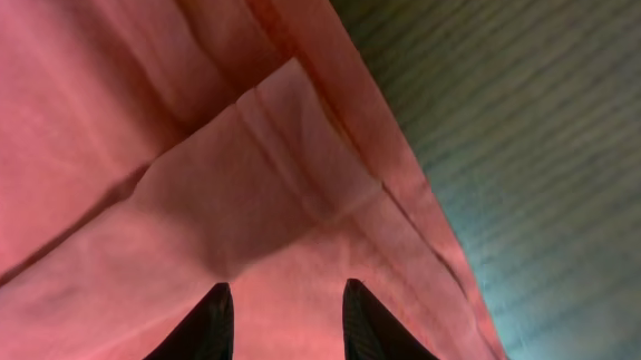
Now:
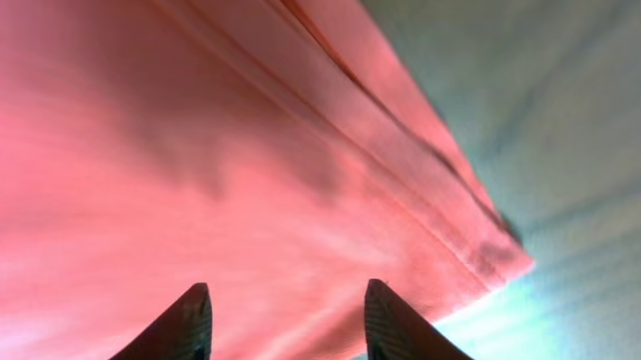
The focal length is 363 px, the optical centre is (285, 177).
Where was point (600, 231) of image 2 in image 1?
out of view
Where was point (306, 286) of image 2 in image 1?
out of view
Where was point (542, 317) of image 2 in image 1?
out of view
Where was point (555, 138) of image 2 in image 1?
out of view
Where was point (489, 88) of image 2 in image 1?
[616, 306]
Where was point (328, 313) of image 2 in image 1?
out of view
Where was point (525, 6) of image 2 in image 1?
out of view
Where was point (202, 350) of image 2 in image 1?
on the gripper
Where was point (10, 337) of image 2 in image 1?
out of view
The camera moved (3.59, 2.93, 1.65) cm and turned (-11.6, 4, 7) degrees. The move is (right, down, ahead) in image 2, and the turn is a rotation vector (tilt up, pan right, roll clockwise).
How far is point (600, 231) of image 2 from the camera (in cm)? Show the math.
In image 1: out of view, so can't triangulate
Estimated depth ≈ 12.9 cm
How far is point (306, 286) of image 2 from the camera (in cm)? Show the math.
In image 1: out of view, so can't triangulate
Estimated depth ≈ 14.2 cm
